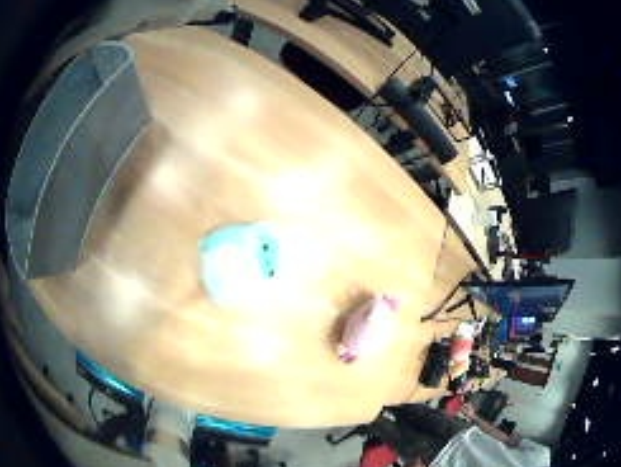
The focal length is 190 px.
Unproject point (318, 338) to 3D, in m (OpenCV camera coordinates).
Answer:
(0.012, 0.222, 0.374)

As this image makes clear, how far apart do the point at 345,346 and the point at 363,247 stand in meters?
0.22

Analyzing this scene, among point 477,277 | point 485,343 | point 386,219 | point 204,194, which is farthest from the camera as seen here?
point 485,343

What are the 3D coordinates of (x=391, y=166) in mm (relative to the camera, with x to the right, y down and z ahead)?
(222, -189, 484)

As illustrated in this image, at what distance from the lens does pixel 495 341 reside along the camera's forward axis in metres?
0.84

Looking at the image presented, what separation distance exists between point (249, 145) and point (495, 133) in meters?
3.20

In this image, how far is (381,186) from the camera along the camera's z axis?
463 mm

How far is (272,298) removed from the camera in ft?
1.13

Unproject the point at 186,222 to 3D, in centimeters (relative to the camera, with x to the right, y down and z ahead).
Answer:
(-21.1, -1.9, 29.6)

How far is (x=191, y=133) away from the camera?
0.30 m

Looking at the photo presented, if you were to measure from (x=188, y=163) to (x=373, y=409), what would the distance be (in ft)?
2.55

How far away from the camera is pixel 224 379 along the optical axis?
294mm

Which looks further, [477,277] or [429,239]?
[477,277]

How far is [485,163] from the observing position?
0.91 metres

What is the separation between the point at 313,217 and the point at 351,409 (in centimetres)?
52.4

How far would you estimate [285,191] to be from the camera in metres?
0.37

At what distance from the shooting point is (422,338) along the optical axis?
1.844ft

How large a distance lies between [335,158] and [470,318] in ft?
3.50

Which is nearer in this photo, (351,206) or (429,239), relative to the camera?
(351,206)

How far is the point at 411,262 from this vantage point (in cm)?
49.7

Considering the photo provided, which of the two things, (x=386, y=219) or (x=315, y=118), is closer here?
(x=315, y=118)

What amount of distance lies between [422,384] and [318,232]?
0.72 m

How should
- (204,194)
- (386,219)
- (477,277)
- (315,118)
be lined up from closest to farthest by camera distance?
(204,194), (315,118), (386,219), (477,277)
